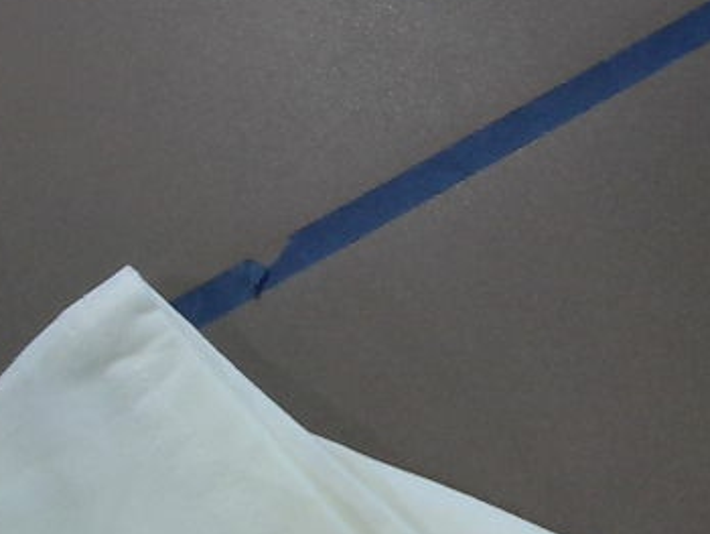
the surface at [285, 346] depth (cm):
22.2
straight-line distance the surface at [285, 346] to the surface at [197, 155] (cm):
5.7
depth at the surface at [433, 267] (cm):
22.7
